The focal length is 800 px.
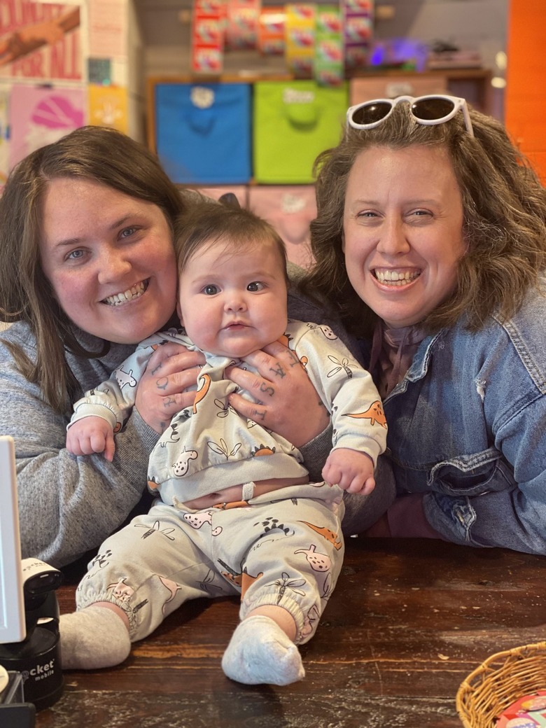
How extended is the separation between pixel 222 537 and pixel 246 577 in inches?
3.8

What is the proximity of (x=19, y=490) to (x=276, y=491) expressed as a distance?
1.62ft

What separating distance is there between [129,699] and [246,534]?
1.14 ft

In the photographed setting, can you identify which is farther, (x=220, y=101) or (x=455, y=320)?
(x=220, y=101)

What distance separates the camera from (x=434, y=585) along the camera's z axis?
5.02 ft

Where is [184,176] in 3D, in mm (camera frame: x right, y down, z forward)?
(-519, -1097, 4672)

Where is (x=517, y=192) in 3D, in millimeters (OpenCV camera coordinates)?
(532, -372, 1733)

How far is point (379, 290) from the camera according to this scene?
165cm

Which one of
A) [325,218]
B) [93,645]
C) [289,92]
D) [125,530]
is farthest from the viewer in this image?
[289,92]

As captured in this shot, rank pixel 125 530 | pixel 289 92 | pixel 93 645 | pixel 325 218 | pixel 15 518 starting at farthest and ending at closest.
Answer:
pixel 289 92 → pixel 325 218 → pixel 125 530 → pixel 93 645 → pixel 15 518

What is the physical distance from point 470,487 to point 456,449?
95 mm

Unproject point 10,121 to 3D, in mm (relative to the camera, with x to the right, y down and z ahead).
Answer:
(-1490, -1375, 4520)

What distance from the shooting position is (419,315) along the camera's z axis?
1.68m

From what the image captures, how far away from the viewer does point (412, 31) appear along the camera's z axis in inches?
198

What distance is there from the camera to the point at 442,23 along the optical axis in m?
5.03

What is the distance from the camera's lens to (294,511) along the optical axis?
1444 mm

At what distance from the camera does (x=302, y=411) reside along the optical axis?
159cm

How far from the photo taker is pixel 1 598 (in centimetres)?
101

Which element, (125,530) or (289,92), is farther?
(289,92)

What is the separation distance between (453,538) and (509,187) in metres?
0.77

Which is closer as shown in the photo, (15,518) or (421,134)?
(15,518)

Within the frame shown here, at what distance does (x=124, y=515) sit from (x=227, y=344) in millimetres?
410

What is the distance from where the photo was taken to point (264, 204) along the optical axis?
15.0 ft
